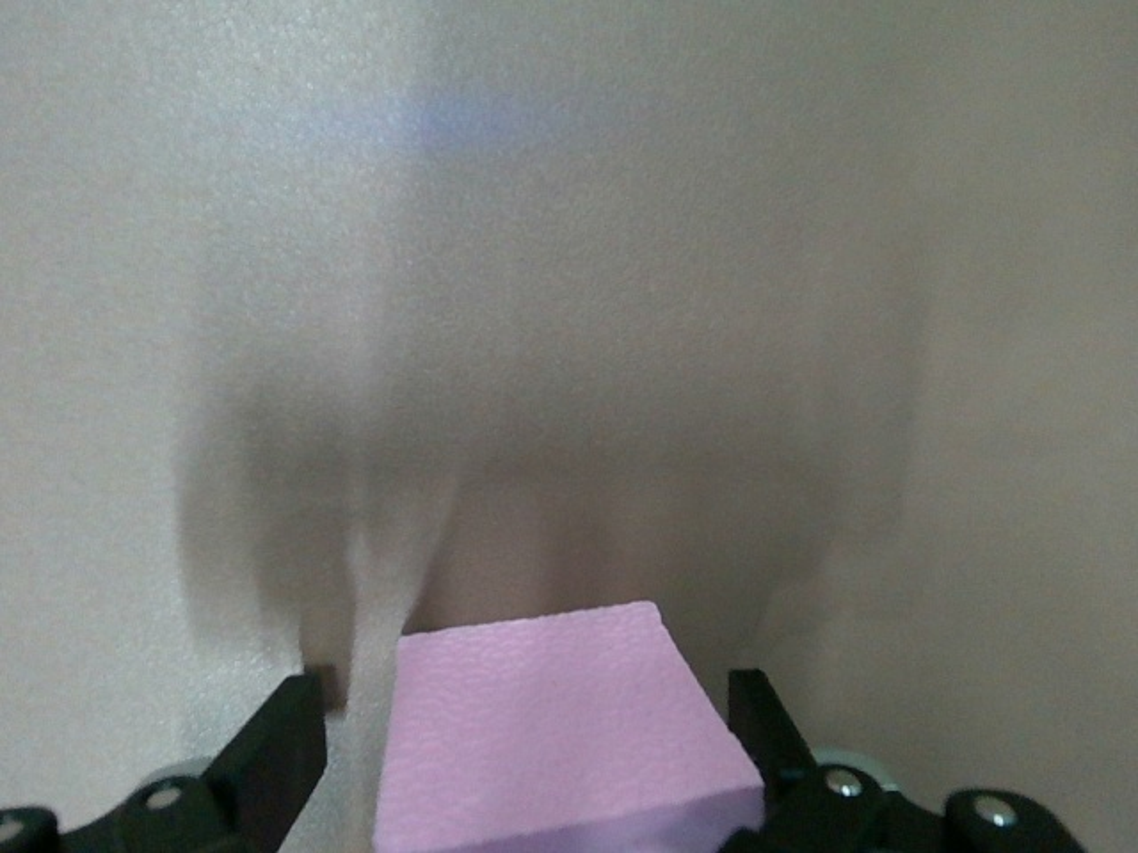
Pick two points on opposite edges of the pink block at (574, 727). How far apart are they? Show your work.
True size ≈ 5.6 cm
Edges: (390, 727), (724, 727)
Size in the image = 724 − 390 = 334 px
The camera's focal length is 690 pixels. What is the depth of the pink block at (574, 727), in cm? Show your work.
Distance = focal length × true size ÷ size in the image = 690 × 5.6 ÷ 334 = 11.6 cm
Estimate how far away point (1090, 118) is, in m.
0.145
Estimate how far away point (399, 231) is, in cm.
13.0
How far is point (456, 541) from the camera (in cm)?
14.5
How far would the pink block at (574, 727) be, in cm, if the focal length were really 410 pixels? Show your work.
Distance = focal length × true size ÷ size in the image = 410 × 5.6 ÷ 334 = 6.9 cm
